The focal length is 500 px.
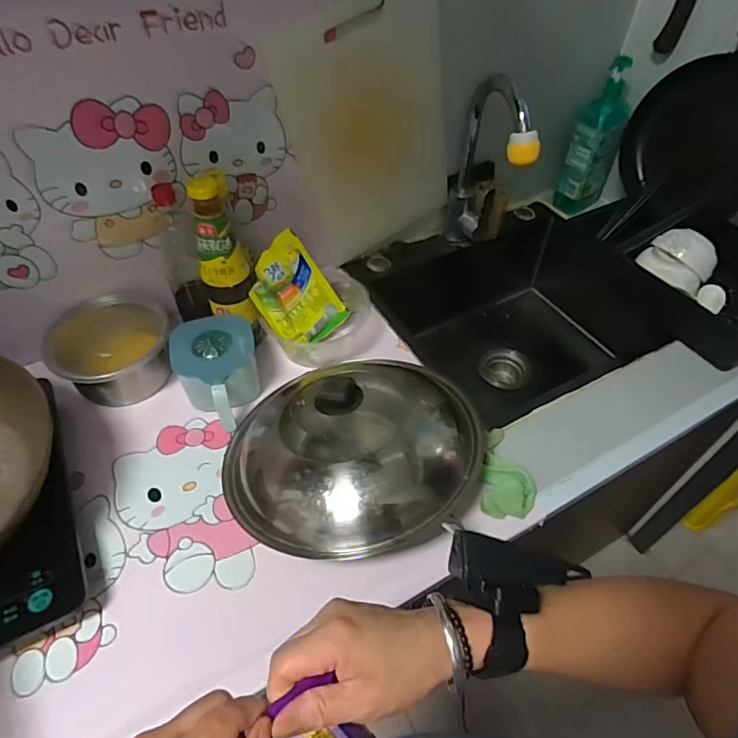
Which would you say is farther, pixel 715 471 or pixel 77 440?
pixel 715 471

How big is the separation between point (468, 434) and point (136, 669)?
17.03 inches

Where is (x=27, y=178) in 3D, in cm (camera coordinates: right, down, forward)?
(-40.9, -22.8, 59.8)

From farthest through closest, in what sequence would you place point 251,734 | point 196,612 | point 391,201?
point 391,201
point 196,612
point 251,734

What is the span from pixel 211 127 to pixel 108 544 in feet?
1.767

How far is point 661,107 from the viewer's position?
83.4 centimetres

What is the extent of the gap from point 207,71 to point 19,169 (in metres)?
0.252

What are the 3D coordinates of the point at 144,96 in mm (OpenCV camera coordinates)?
(-271, -328, 602)

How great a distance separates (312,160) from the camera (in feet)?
2.475

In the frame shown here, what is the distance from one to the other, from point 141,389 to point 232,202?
30.4 cm

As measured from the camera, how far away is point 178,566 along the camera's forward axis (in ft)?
1.868

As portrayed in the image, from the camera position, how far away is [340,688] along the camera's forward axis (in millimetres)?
293

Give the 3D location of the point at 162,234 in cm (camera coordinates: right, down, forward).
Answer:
(-29.4, -19.1, 71.0)

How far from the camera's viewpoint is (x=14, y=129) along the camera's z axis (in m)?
0.562

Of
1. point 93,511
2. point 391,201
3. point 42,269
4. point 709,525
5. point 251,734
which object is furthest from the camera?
point 709,525

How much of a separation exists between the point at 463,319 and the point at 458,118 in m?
0.405

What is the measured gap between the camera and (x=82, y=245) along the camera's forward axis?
26.79 inches

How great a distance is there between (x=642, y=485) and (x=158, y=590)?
45.71 inches

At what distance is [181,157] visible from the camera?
0.667 metres

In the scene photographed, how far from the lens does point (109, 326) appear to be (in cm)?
72.5

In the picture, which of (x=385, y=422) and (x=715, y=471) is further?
(x=715, y=471)

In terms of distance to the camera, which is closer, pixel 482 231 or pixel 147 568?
pixel 147 568

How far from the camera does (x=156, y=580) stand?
56.0 centimetres
